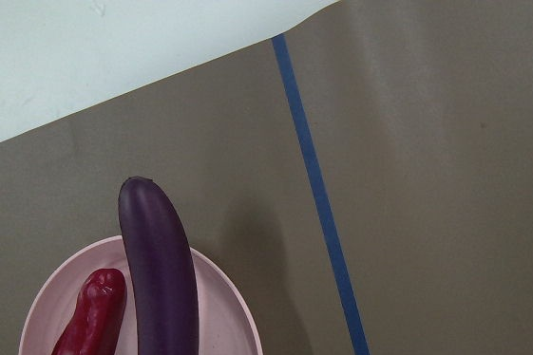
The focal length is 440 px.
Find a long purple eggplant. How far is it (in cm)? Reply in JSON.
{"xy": [157, 247], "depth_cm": 25.6}
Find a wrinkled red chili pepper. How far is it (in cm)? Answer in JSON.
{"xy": [83, 351], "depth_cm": 32.3}
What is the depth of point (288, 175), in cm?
33.1
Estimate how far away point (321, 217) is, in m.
0.323
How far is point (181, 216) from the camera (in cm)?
35.0
